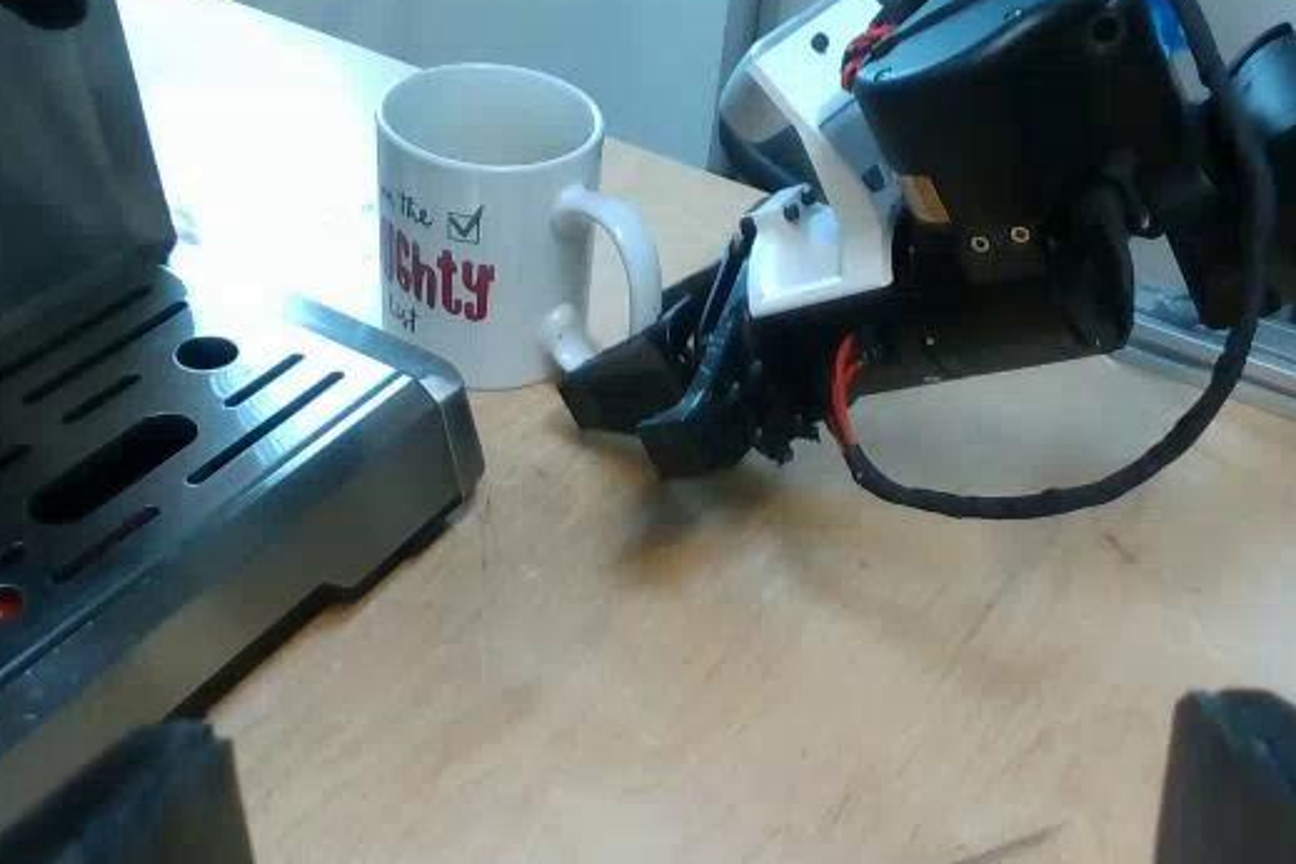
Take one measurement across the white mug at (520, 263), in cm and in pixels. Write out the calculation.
Real span: about 11.7 cm
Opposite edges: (514, 68), (524, 383)
Span in pixels = sqrt((524 - 514)^2 + (383 - 68)^2) = 315 px
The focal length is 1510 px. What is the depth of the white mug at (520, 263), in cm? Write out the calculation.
Distance = focal length * real span / span in pixels = 1510 * 11.7 / 315 = 56.1 cm
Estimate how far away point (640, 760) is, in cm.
43.5
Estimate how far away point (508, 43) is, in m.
1.542
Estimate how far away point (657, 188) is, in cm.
70.0
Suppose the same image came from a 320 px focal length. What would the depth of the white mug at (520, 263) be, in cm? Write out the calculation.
Distance = focal length * real span / span in pixels = 320 * 11.7 / 315 = 11.9 cm
